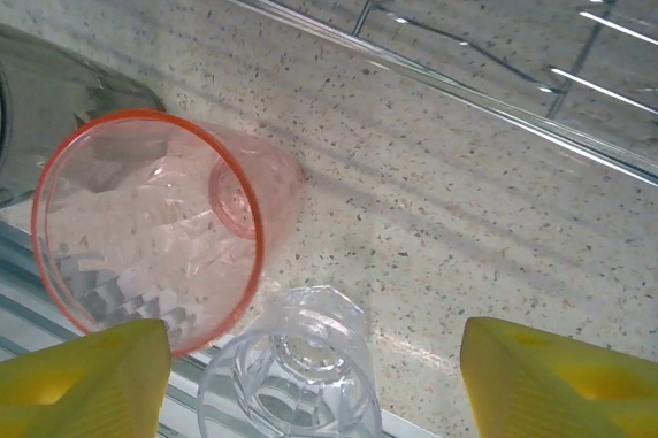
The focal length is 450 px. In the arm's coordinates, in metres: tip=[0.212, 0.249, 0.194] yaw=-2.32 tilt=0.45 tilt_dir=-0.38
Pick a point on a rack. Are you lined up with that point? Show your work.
Rack: at (521, 4)
Spot straight below the gripper: (365, 220)
Gap right in the picture ~ 0.088 m
Gap up in the picture ~ 0.121 m
Picture right, in the arm's axes = (cos(yaw), sin(yaw)) = (cos(-2.32), sin(-2.32)) = (-0.681, -0.732)
Picture up, in the arm's axes = (-sin(yaw), cos(yaw)) = (0.732, -0.681)
Move = gap right * picture right + gap up * picture up = 0.088 * (-0.681, -0.732) + 0.121 * (0.732, -0.681) = (0.029, -0.147) m
Target = tip + move = (0.212, 0.249) + (0.029, -0.147) = (0.241, 0.102) m
Distance to move = sqrt(0.029**2 + (-0.147)**2) = 0.150 m
Lined up (within 0.02 m)? 0.150 >= 0.02, so no
